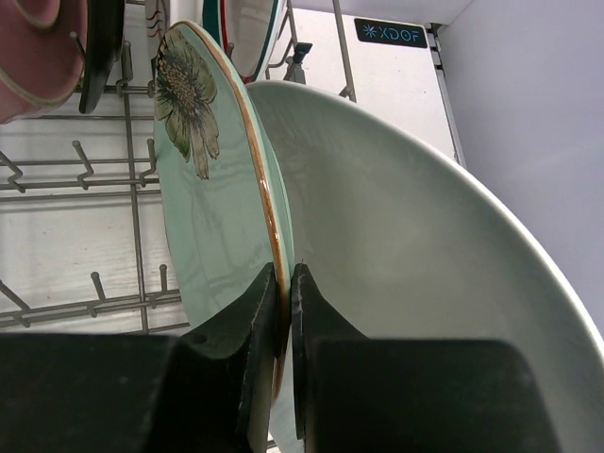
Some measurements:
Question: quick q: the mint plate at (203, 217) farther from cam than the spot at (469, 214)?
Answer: Yes.

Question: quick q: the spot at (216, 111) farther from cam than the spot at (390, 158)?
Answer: Yes.

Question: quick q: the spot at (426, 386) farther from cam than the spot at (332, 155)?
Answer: No.

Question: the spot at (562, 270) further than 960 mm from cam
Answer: No.

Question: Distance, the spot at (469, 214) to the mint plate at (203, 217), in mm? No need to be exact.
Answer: The 3D distance between the spot at (469, 214) and the mint plate at (203, 217) comes to 169 mm.

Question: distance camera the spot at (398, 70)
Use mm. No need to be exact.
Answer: The spot at (398, 70) is at a depth of 484 mm.

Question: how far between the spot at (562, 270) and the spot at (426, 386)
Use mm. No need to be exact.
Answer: The direct distance between the spot at (562, 270) and the spot at (426, 386) works out to 488 mm.

